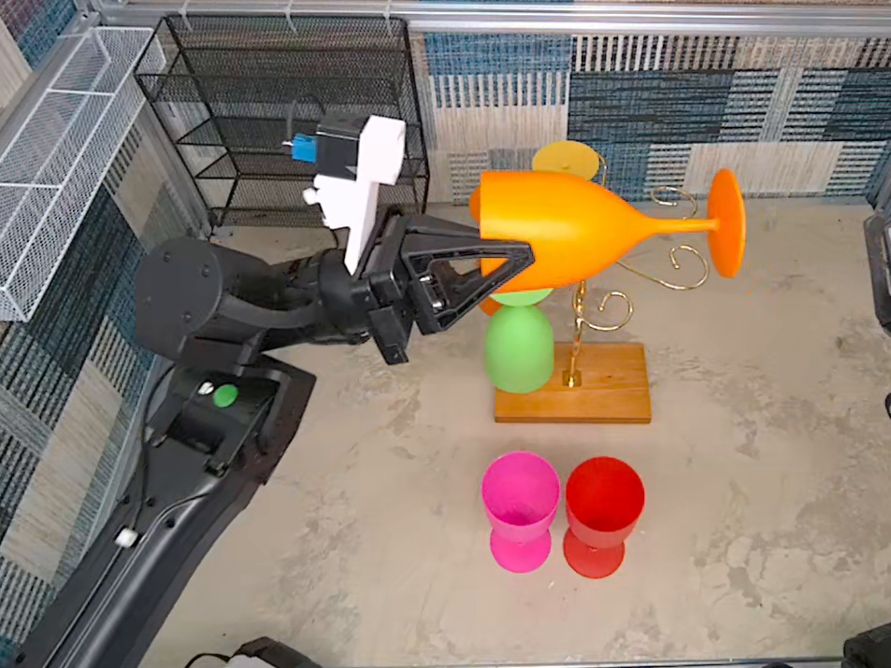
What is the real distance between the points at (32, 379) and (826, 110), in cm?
117.2
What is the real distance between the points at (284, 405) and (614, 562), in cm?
55.0
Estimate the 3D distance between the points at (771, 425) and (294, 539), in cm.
64.3
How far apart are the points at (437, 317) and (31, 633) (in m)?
0.74
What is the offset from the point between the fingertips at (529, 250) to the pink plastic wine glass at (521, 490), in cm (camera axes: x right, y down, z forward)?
-0.4, 26.3, 36.6
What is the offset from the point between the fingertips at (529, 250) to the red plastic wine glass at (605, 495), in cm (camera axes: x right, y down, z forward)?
8.9, 25.7, 32.9
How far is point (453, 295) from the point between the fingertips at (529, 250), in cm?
6.0
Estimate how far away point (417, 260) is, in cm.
43.1
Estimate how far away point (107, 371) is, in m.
0.98
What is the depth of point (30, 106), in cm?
80.4
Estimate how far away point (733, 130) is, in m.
1.17
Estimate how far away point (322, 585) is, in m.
0.85
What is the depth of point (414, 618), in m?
0.82
